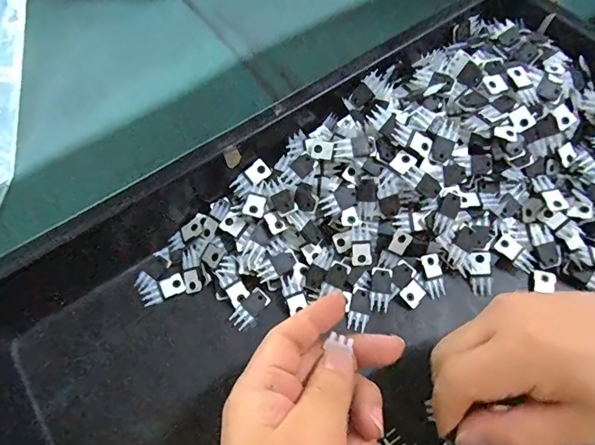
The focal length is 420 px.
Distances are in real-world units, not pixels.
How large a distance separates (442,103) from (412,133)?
0.145ft

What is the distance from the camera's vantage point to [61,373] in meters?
0.31

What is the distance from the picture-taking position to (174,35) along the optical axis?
1.586ft

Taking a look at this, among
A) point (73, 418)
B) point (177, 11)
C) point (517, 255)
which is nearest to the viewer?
point (73, 418)

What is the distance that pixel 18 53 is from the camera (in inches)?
17.08

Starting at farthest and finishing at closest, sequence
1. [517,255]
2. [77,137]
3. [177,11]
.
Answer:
[177,11], [77,137], [517,255]

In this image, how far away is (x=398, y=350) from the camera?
0.23 metres

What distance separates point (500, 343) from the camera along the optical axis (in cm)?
20.2

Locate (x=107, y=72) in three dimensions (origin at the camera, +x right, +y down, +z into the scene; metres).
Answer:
(-0.201, -0.159, 0.447)

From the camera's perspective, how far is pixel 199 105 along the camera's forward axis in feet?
1.45

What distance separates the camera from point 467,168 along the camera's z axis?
12.99 inches

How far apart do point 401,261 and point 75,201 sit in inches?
11.78

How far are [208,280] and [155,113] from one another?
0.20m

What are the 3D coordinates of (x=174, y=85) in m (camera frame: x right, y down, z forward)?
(-0.131, -0.147, 0.450)

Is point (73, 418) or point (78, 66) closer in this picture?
point (73, 418)

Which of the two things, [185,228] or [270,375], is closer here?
[270,375]

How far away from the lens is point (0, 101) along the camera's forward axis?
423 mm

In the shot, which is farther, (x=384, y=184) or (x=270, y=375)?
(x=384, y=184)

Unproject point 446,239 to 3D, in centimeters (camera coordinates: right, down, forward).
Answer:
(11.6, 1.3, 32.9)

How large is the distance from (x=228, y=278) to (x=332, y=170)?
120 mm

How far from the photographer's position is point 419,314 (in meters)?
0.33

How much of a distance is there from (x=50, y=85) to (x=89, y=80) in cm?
3.8

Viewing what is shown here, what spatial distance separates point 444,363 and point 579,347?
0.06 meters
